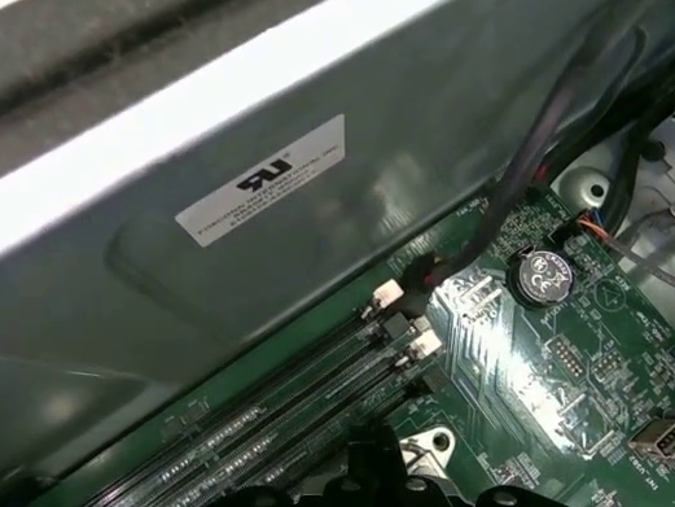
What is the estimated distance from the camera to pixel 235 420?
0.571 feet

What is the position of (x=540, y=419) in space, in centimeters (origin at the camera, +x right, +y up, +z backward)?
(7.1, -5.8, -17.8)

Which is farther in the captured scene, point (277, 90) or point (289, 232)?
point (289, 232)

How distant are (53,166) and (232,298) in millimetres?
92

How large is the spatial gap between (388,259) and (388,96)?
0.111 m

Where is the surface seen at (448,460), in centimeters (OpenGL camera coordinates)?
(3.8, -7.0, -17.3)

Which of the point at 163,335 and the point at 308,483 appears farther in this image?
the point at 308,483

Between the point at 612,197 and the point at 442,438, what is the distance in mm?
127

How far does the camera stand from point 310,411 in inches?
6.93

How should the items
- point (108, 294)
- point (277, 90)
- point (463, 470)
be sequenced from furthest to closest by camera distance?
point (463, 470), point (108, 294), point (277, 90)

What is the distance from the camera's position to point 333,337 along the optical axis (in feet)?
0.597

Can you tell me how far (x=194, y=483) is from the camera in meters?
0.168

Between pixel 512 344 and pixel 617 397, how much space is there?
0.136 feet

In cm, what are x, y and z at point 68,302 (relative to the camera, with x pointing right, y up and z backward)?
(-4.1, -0.7, -7.9)

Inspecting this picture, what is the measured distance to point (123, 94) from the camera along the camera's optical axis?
0.133ft

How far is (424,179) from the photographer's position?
0.146m

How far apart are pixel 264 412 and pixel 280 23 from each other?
0.152 metres

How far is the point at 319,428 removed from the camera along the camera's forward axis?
0.174 metres

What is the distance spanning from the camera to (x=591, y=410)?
0.179 metres

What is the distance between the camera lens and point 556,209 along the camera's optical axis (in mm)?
202

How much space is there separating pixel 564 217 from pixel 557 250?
1.6 cm

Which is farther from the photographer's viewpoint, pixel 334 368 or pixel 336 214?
pixel 334 368

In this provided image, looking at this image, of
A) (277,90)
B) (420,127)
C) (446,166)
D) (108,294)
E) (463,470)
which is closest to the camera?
(277,90)
